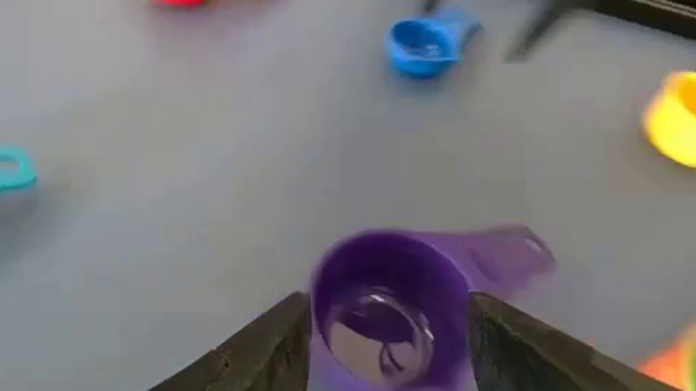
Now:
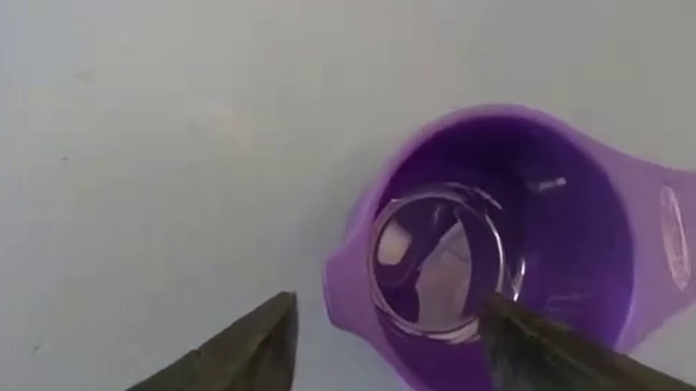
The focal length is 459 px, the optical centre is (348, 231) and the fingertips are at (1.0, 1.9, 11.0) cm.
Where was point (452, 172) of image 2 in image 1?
[359, 278]
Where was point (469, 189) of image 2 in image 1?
[374, 289]
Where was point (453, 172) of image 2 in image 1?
[359, 278]
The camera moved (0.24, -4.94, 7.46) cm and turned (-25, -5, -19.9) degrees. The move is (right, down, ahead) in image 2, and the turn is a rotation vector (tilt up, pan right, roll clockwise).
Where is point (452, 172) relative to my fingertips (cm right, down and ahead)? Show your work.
In image 1: (359, 278)
Lens distortion: small
Corrected for the turn = (359, 278) rotated by (25, 5, 19.9) degrees = (419, 84)
Disparity in y = 84 - 172 = -88 px
Pixels from centre = 84 - 231 = -147 px
Depth = (focal length * move down - pixels from centre * move ahead) / disparity = (459 * (-4.94) - (-147) * 7.46) / (-88) = (-2267.46 - (-1096.62)) / (-88) = -1170.84 / (-88) = 13.3 cm
Right of the camera = (x - centre x) * depth / focal length = (452 - 348) * 13.3 / 459 = 3.0 cm
Down from the camera = (y - centre y) * depth / focal length = (172 - 231) * 13.3 / 459 = -1.7 cm
Offset = (right, down, depth) - fingertips = (3.0, -1.7, 13.3) - (1.0, 1.9, 11.0) = (2.0, -3.6, 2.3) cm
Would the fingertips close on that exact spot? no
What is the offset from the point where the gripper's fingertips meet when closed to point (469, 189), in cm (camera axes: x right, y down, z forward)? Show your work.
In image 1: (374, 289)
Lens distortion: small
Corrected for the turn = (374, 289) rotated by (25, 5, 19.9) degrees = (430, 101)
Disparity in y = 101 - 189 = -88 px
Pixels from centre = 101 - 231 = -130 px
Depth = (focal length * move down - pixels from centre * move ahead) / disparity = (459 * (-4.94) - (-130) * 7.46) / (-88) = (-2267.46 - (-969.8)) / (-88) = -1297.66 / (-88) = 14.7 cm
Right of the camera = (x - centre x) * depth / focal length = (469 - 348) * 14.7 / 459 = 3.9 cm
Down from the camera = (y - centre y) * depth / focal length = (189 - 231) * 14.7 / 459 = -1.3 cm
Offset = (right, down, depth) - fingertips = (3.9, -1.3, 14.7) - (1.0, 1.9, 11.0) = (2.9, -3.2, 3.7) cm
Would the fingertips close on that exact spot? no
